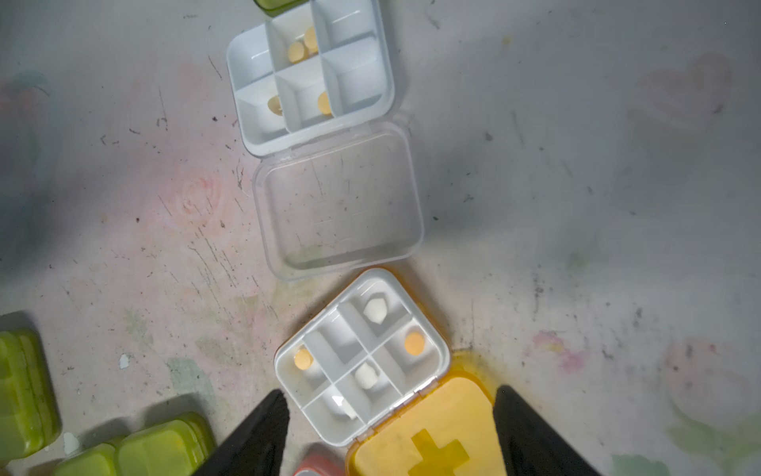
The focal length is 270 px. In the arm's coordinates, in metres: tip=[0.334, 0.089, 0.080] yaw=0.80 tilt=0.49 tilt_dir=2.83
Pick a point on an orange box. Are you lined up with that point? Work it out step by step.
Orange box: at (361, 355)
Going straight down, the gripper lands at: (407, 338)
Offset right in the image ≈ -0.026 m
Offset up in the image ≈ -0.010 m
Image right, in the arm's axes = (cos(yaw), sin(yaw)) = (cos(0.80), sin(0.80)) = (0.697, 0.717)
Image up, in the arm's axes = (-sin(yaw), cos(yaw)) = (-0.717, 0.697)
Move = offset right × image right + offset up × image up = -0.026 × (0.697, 0.717) + (-0.010) × (-0.717, 0.697) = (-0.011, -0.026) m
Target = tip + move = (0.334, 0.089) + (-0.011, -0.026) = (0.323, 0.063) m
Length of the move = √((-0.011)² + (-0.026)²) = 0.028 m
Lined up (within 0.02 m)? 0.028 ≥ 0.02, so no
